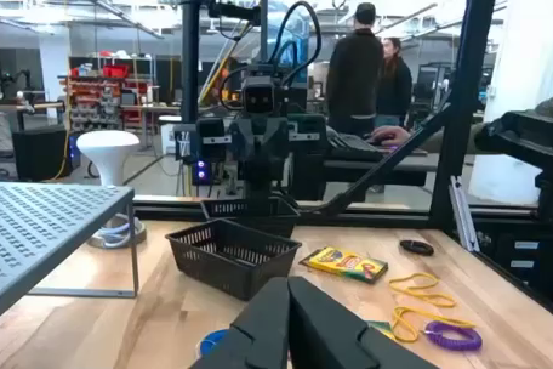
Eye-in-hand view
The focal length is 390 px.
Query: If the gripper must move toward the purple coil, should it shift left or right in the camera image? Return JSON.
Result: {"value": "right"}
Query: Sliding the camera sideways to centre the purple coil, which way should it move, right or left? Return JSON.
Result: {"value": "right"}
